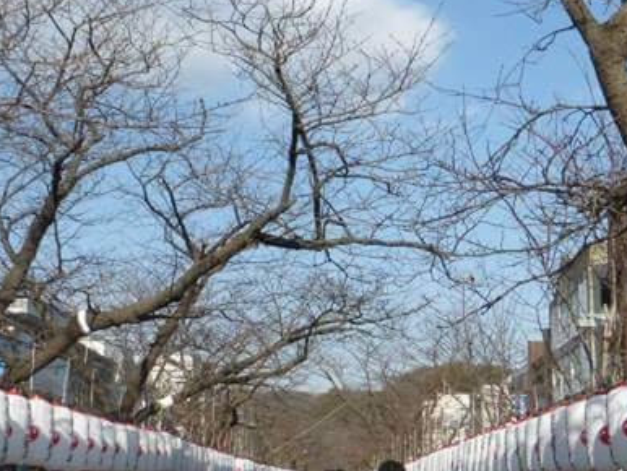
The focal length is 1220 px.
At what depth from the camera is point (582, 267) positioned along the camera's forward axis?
17025 mm

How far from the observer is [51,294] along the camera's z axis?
58.4ft

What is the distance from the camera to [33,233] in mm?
15975

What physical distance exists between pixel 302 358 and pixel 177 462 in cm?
407

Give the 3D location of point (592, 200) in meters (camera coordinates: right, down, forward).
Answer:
(2.48, -0.31, 10.81)

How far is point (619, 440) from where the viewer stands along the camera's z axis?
12281mm

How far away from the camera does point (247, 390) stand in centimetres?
4260

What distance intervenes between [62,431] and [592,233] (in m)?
8.06

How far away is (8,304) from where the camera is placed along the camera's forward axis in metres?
15.3

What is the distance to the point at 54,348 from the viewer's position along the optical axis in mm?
15394

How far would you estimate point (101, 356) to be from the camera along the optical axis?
118 feet

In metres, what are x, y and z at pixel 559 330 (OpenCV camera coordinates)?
(6.16, 2.38, 30.35)

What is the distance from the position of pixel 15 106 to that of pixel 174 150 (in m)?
6.67

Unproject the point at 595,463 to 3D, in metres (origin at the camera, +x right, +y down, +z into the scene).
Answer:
(3.13, 2.53, 13.40)

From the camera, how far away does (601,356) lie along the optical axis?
60.3ft

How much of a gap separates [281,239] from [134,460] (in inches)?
286
